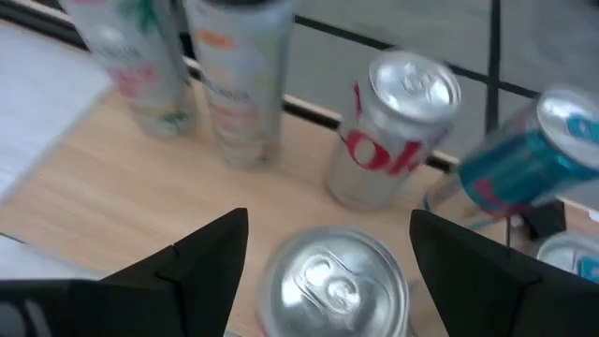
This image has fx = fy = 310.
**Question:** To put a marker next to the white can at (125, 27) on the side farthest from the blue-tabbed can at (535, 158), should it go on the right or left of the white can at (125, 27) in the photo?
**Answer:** left

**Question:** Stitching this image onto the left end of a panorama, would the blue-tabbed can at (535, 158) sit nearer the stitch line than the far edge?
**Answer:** yes

